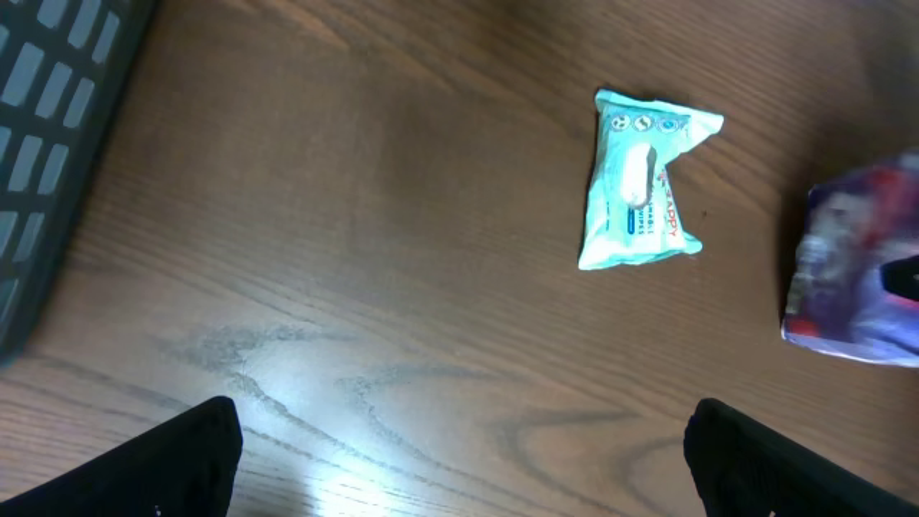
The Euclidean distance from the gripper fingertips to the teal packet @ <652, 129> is 307 millimeters.
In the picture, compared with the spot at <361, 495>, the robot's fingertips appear higher.
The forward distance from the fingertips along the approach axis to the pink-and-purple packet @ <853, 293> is 205 millimeters.
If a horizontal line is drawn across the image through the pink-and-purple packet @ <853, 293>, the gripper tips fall below it.
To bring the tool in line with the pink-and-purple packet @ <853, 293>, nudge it right.
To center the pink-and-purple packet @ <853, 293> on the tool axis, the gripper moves 269 millimeters right and 88 millimeters down.
